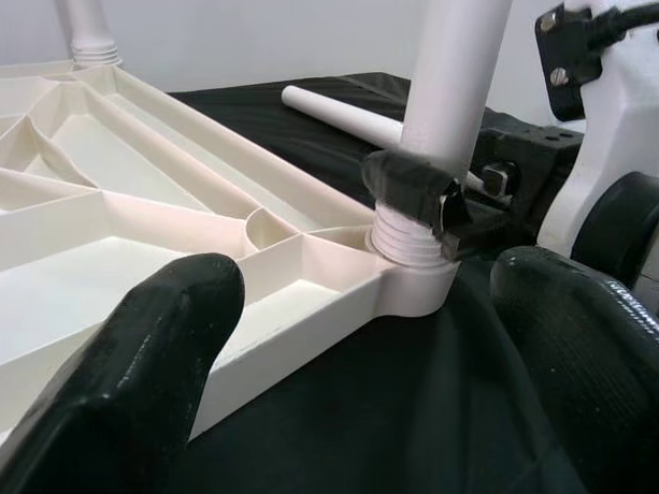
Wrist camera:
Which is the more faraway one, the spot at (572, 455) or the spot at (467, 334)? Answer in a sentence. The spot at (467, 334) lies farther out.
Which is the more faraway one, the spot at (474, 395) or the spot at (96, 194)? Answer in a sentence. The spot at (96, 194) lies farther out.
Which is the more faraway one, the spot at (160, 435) or the spot at (314, 380)? Answer in a sentence. The spot at (314, 380) lies farther out.
For this image, determine the depth of the spot at (135, 224). Answer in a sentence. I'd say 0.233 m.
distance the spot at (135, 224) and the spot at (314, 380)
Answer in a sentence. It's about 0.129 m.
